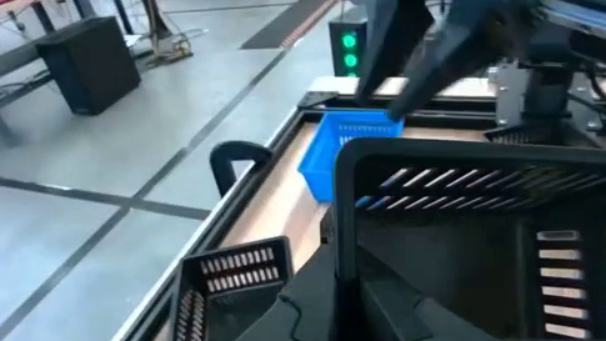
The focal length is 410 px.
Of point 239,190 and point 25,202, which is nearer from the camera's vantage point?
point 239,190

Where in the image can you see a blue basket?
(321, 165)

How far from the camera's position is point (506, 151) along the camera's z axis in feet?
0.372

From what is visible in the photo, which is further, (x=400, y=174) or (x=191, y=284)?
(x=191, y=284)

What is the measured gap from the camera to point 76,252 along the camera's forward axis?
181.6 centimetres

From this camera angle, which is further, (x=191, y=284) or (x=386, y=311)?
(x=191, y=284)

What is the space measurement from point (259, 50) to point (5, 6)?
70.28 inches

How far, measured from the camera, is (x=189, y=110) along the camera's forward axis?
2849 millimetres

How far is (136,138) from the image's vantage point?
2.648m

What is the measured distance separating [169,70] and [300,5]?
1559 millimetres

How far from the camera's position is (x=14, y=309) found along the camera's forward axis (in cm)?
159.9

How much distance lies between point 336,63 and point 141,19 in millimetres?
2733

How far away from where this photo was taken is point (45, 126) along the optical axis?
3.015 meters

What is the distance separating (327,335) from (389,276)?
27 millimetres

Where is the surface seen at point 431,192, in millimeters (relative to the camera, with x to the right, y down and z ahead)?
(44, 8, 137)

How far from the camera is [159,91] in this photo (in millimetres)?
3209

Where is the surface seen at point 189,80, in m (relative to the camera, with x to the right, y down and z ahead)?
(-0.902, -0.709, 3.271)

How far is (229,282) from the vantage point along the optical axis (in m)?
0.406
